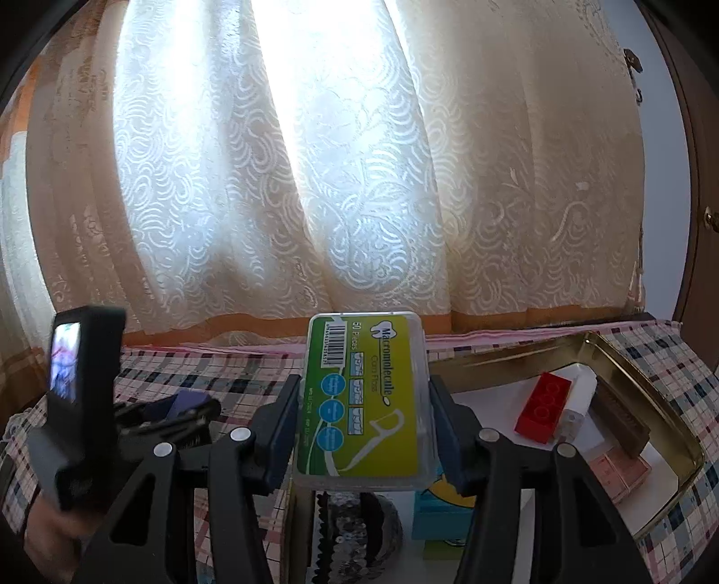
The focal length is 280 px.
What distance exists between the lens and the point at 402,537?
4.68 inches

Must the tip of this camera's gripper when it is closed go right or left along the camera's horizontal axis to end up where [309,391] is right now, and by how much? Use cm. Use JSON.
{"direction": "left", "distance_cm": 2.2}

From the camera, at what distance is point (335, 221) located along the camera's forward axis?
0.918 feet

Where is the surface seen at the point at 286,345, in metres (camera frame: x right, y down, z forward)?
(-0.101, 0.047, 0.352)

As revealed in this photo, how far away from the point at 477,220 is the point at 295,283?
0.717ft

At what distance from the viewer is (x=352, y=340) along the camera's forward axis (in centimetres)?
11.5

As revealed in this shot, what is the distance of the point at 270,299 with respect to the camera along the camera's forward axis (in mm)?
337

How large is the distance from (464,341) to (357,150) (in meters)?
0.242

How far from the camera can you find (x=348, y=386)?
0.335 feet

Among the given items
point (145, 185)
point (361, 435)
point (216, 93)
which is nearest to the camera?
point (361, 435)

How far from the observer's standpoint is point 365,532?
0.113m

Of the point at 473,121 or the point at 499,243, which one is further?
the point at 499,243

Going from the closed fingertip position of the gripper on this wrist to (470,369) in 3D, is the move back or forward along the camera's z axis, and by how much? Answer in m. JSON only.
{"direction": "forward", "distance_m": 0.098}

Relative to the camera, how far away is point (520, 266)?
11.15 inches

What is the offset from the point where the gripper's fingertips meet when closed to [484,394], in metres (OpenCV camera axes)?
(0.111, 0.042, 0.098)

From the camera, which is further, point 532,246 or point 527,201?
point 532,246

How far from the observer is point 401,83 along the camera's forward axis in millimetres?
195

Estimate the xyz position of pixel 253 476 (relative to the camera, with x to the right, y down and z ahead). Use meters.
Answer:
(-0.030, 0.047, 0.062)

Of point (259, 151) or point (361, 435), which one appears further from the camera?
point (259, 151)

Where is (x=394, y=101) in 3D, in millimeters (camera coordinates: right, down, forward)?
(30, -194, 203)

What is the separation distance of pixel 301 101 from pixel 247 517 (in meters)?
0.312

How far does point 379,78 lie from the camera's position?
7.54 inches

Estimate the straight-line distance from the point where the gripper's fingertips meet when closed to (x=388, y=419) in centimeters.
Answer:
3.8

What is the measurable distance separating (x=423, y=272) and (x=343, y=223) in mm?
100

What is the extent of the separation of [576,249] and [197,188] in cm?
49.8

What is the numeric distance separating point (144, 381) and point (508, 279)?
1.679ft

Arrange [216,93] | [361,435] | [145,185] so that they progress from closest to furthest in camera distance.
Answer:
[361,435], [216,93], [145,185]
